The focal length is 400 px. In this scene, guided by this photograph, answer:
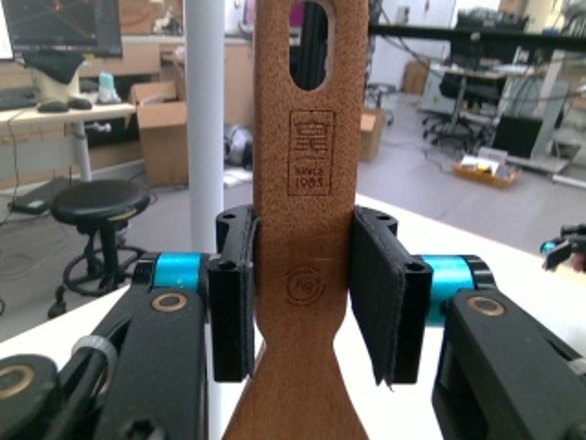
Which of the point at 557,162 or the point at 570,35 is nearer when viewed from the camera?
the point at 570,35

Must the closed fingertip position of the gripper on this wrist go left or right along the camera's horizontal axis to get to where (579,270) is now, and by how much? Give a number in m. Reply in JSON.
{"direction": "right", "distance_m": 0.348}

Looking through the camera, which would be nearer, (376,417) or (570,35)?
(376,417)

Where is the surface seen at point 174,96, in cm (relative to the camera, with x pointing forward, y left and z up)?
(264.3, 80.4, 83.9)

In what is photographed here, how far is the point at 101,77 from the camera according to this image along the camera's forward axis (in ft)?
5.254

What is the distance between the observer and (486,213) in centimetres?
251.7

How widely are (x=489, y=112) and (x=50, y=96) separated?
4.063 metres

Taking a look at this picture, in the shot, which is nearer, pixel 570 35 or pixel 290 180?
pixel 290 180

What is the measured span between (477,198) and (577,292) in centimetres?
222.6

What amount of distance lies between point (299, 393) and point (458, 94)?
172.62 inches

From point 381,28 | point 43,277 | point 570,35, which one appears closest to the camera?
point 570,35

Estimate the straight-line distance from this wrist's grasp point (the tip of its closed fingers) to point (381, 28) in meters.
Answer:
1.410

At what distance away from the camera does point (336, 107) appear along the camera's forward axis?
0.091 m

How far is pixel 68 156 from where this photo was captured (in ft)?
6.172

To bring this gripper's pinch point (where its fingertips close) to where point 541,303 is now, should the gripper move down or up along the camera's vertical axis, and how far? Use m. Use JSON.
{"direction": "down", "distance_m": 0.118}

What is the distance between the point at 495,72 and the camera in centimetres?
364.4

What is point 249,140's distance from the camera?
2.743 m

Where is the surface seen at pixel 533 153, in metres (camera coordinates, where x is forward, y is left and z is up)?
(3.415, -1.980, 0.553)

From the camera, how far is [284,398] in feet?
0.321

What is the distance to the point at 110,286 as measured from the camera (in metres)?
1.385

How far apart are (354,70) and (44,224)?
2.243 meters

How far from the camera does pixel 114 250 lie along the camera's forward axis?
1.313 metres

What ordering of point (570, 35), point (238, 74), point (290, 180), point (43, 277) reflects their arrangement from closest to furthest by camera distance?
point (290, 180), point (570, 35), point (43, 277), point (238, 74)

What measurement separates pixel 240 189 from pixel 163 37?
127.3 centimetres

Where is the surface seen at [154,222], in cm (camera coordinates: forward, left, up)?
(206.8, 73.7, -1.4)

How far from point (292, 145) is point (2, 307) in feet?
5.610

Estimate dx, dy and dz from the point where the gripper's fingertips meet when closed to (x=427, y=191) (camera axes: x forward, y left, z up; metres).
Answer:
(2.657, -0.907, 0.201)
